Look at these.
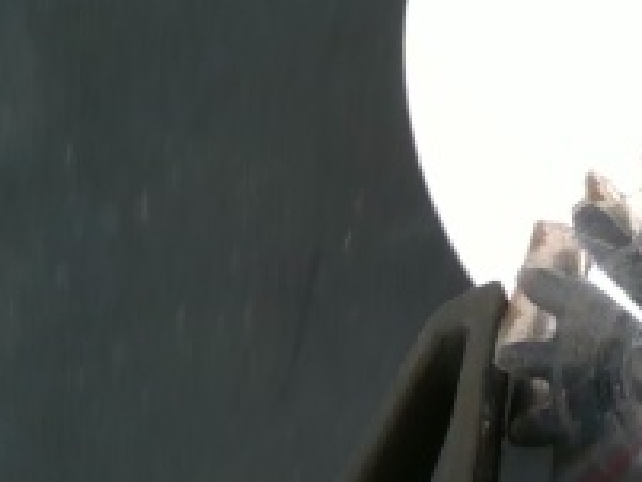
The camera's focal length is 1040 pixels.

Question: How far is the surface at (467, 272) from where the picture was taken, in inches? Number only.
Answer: 6.4

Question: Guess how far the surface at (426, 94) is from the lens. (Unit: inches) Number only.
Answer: 6.4

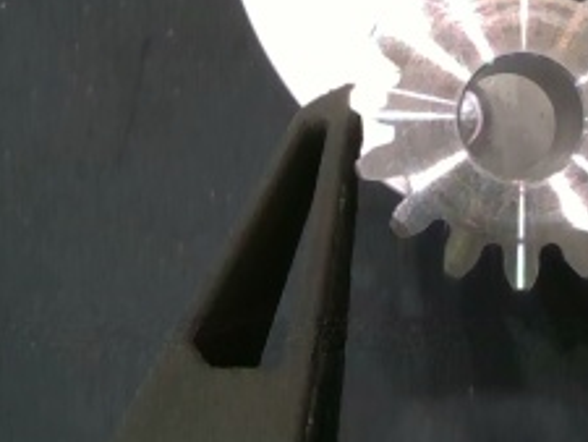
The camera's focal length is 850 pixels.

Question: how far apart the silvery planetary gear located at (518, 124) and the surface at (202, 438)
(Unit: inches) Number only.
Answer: 2.1

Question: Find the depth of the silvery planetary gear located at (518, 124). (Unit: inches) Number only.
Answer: 4.0

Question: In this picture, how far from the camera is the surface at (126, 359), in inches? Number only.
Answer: 6.8

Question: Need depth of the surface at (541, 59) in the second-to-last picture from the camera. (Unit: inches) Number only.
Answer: 6.2

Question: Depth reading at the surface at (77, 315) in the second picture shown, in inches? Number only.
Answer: 6.8

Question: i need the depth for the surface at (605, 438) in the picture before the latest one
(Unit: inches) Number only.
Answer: 4.0

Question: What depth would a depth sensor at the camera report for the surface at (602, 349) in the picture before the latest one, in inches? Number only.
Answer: 4.0

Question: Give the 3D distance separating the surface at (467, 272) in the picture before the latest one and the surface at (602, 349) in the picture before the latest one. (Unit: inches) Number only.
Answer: 2.5

